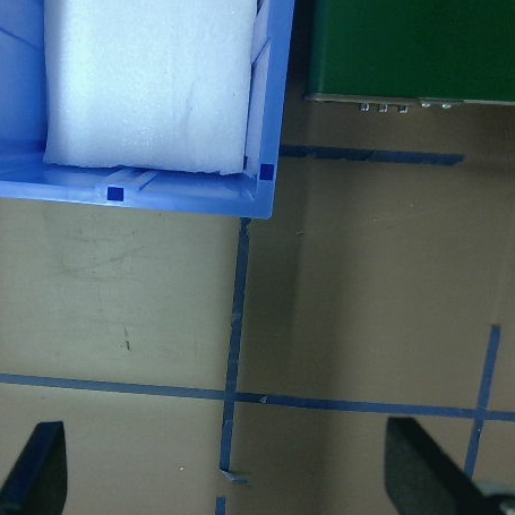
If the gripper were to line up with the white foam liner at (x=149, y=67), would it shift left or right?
left
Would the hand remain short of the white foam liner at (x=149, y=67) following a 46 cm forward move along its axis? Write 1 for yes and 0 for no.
0
